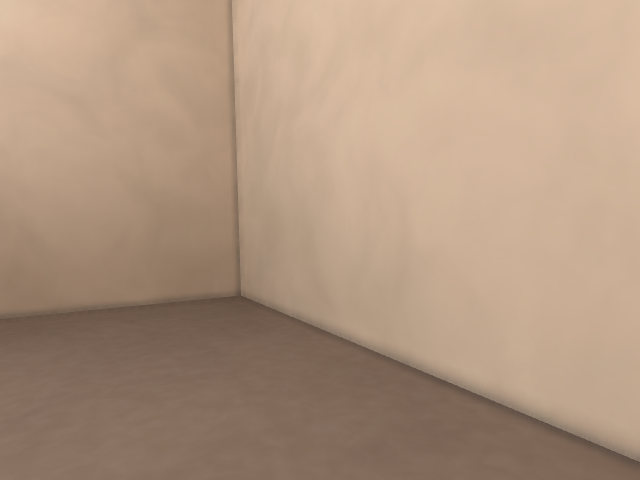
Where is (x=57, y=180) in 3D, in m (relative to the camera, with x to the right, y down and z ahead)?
(-1.216, -0.276, 1.899)

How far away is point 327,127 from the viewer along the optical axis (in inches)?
53.61

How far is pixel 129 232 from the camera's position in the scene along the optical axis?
2.040 m

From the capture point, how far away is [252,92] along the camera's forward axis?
6.625 feet

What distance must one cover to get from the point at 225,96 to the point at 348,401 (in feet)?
6.268

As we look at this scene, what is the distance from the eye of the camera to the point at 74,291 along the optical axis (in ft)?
6.337

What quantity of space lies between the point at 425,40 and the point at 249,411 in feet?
2.911

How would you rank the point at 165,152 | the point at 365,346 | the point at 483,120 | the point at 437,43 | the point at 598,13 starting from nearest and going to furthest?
the point at 598,13 → the point at 483,120 → the point at 437,43 → the point at 365,346 → the point at 165,152

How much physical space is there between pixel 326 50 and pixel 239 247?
1.253 metres

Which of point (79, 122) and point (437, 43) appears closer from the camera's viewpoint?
point (437, 43)

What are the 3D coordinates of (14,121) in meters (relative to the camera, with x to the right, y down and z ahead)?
(-1.359, -0.527, 1.823)

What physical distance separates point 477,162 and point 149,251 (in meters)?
1.742

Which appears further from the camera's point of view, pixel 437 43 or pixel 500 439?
pixel 437 43

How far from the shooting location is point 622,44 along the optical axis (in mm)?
588

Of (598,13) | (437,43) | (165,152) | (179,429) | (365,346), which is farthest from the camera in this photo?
(165,152)

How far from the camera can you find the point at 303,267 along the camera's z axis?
5.128ft

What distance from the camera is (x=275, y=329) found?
4.792ft

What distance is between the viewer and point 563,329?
67.8cm

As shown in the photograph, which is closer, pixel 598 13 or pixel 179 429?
pixel 598 13

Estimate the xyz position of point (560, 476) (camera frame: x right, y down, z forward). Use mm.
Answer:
(327, 321, 557)

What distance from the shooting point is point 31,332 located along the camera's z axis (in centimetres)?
152.1

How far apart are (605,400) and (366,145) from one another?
2.639ft

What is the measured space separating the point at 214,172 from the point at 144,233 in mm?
486
